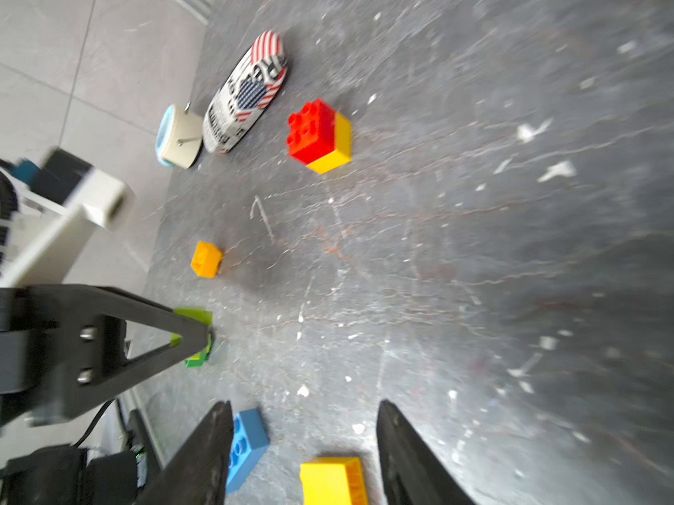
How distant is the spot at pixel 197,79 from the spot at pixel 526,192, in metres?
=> 0.604 m.
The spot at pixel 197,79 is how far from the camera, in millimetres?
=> 530 mm.
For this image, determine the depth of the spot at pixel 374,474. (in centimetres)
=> 17.0 cm.
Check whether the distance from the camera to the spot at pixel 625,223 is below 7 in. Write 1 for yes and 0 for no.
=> 1
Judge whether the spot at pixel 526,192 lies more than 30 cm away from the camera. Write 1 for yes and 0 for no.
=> 0
